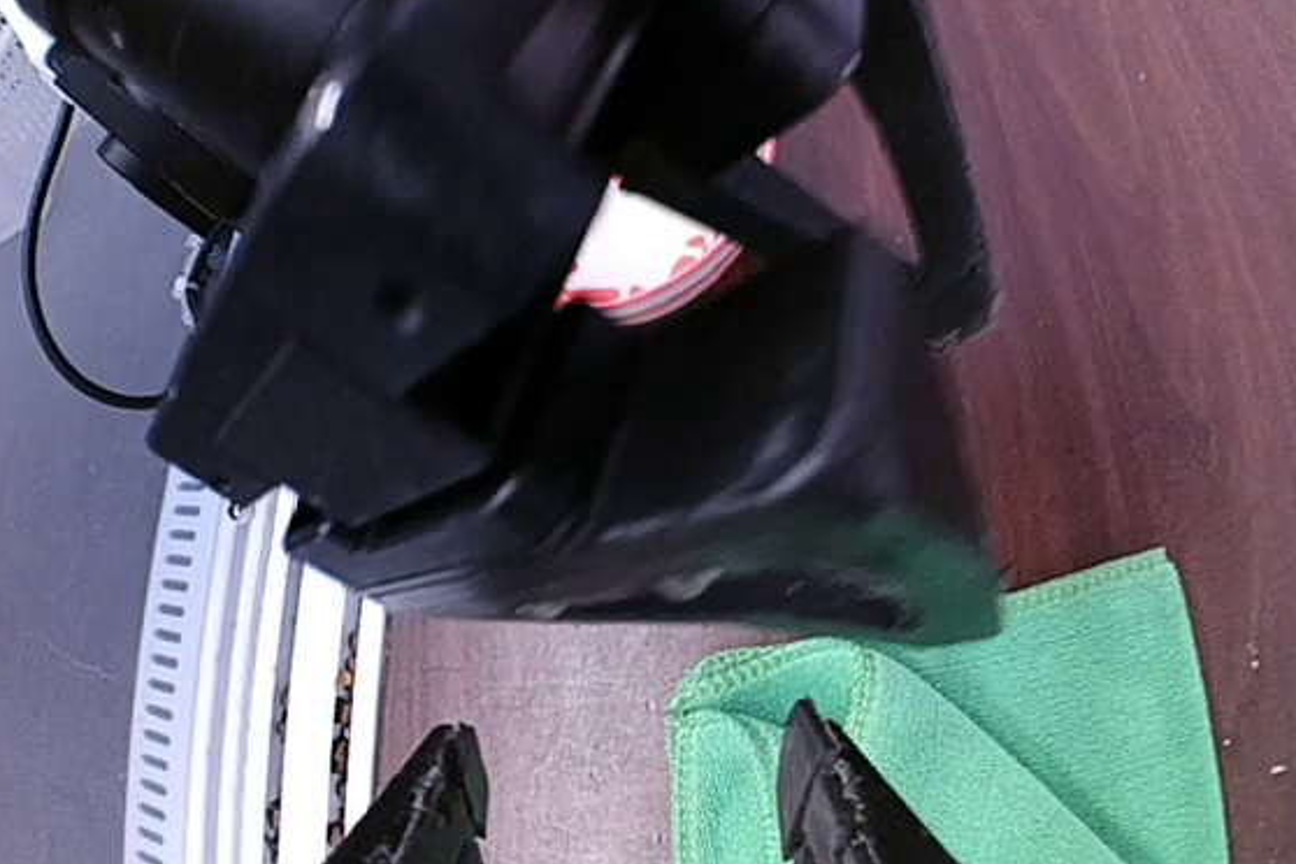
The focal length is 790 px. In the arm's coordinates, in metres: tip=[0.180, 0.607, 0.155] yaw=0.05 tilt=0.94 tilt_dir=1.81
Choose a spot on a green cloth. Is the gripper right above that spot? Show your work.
Green cloth: at (1050, 746)
Where the gripper would land: (751, 744)
Error right in the image ≈ 0.084 m
Error up in the image ≈ -0.011 m
Image right, in the arm's axes = (cos(yaw), sin(yaw)) = (cos(0.05), sin(0.05)) = (0.999, 0.050)
Image up, in the arm's axes = (-sin(yaw), cos(yaw)) = (-0.050, 0.999)
Move = error right · image right + error up · image up = 0.084 · (0.999, 0.050) + (-0.011) · (-0.050, 0.999) = (0.084, -0.007) m
Goal = tip + move = (0.180, 0.607) + (0.084, -0.007) = (0.264, 0.600) m
Length of the move = √(0.084² + (-0.007)²) = 0.084 m
Lined up (within 0.02 m)? 0.084 ≥ 0.02, so no
